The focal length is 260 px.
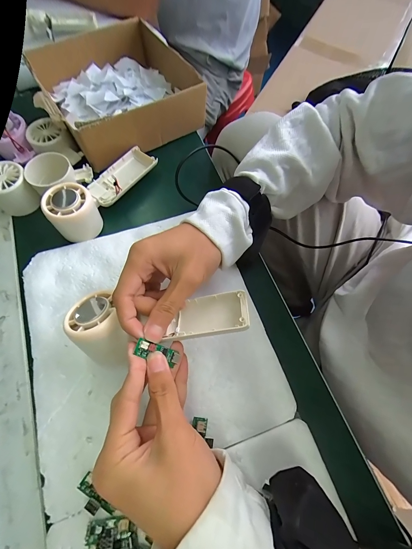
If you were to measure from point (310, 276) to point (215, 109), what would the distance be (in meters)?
0.62

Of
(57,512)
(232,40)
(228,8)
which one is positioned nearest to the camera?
(57,512)

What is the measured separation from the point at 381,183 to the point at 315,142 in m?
0.08

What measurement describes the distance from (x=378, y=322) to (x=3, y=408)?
418 mm

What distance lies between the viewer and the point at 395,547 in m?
0.23

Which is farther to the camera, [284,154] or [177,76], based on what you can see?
[177,76]

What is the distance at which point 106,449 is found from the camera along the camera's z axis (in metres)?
0.17

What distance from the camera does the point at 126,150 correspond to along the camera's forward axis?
0.37 metres

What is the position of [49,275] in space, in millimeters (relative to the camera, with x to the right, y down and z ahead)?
(-189, 1, 307)

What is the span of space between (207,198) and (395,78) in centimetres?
21.1

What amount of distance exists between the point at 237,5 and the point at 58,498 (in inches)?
37.74

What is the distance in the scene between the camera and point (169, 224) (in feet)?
1.11

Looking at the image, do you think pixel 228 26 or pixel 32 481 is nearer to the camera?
pixel 32 481

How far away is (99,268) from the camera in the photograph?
1.033 ft

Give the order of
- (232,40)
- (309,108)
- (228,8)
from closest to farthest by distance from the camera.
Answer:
(309,108) → (228,8) → (232,40)

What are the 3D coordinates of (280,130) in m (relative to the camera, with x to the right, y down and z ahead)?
(0.081, -0.155, 0.275)

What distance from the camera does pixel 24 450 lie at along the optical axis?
249mm

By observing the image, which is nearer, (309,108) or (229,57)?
(309,108)

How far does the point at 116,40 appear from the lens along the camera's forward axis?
16.71 inches

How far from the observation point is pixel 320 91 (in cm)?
49.6

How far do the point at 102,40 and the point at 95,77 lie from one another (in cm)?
7.5

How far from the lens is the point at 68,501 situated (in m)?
0.23

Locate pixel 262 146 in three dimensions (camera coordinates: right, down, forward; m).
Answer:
(0.061, -0.140, 0.279)
